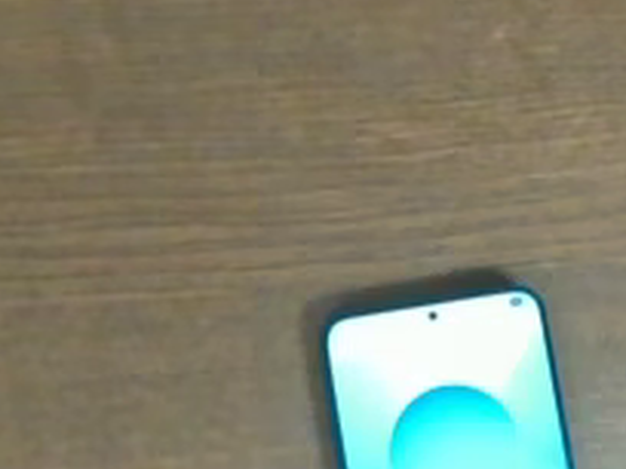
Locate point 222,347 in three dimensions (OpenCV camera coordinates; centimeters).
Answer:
(-3.0, 3.7, 33.4)

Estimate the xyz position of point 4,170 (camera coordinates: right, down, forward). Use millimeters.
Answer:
(-103, -22, 328)

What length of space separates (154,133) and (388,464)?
0.437 ft

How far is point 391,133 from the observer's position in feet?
1.140

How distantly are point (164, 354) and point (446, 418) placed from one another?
0.094 meters

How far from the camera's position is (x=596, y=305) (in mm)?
353

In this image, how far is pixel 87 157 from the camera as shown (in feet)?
1.089

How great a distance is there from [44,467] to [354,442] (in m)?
0.100

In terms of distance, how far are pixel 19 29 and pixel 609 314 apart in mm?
225

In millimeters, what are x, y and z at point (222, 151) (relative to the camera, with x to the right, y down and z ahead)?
(-31, -29, 339)

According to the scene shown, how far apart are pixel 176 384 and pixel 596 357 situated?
144mm

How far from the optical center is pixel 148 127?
13.22 inches

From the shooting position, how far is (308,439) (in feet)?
1.102

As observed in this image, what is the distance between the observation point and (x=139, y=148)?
0.335 meters

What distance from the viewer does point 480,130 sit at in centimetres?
35.2

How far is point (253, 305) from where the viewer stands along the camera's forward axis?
0.337m

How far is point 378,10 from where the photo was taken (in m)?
0.350

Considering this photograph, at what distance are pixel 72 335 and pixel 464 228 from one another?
137 mm
